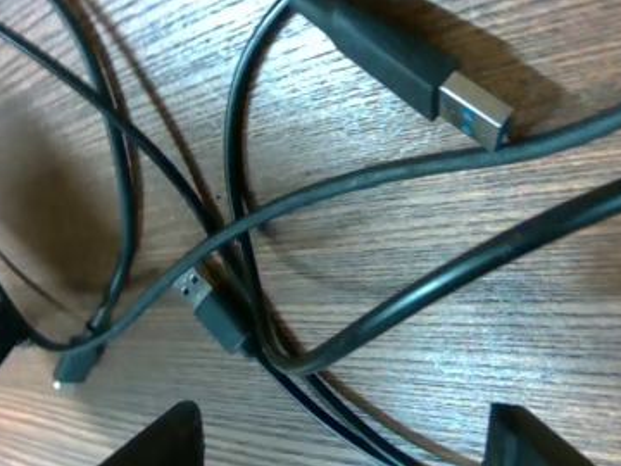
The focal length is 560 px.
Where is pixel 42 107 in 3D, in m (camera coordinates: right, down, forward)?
(-0.086, -0.040, 0.186)

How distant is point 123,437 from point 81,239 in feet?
0.31

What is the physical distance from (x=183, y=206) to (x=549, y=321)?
4.05 inches

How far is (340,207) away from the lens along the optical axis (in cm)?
13.2

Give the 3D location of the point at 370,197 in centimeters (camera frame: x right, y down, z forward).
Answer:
(1.4, -0.8, 12.6)

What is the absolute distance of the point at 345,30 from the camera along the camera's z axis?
10.4 centimetres

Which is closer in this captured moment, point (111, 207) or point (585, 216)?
point (585, 216)

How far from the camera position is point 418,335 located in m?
0.13

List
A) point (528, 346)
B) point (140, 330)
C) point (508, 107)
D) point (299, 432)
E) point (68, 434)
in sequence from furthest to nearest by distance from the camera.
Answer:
point (68, 434)
point (140, 330)
point (299, 432)
point (528, 346)
point (508, 107)

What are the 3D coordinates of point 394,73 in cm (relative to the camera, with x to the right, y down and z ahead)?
(1.5, -2.9, 10.1)

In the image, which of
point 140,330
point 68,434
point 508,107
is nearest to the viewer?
point 508,107

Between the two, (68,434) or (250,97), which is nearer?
(250,97)

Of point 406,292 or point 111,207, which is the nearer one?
point 406,292

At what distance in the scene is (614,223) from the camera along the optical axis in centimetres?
9.7

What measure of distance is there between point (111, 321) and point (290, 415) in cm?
8.0

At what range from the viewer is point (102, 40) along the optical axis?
158 mm

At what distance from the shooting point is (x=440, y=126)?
0.11 meters

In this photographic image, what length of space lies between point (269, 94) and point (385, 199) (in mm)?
37

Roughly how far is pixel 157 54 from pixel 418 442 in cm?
12.2

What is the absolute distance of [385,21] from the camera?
105 millimetres

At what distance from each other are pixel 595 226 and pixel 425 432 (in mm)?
72

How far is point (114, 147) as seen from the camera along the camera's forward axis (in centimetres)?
16.8

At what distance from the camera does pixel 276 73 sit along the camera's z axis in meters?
0.13
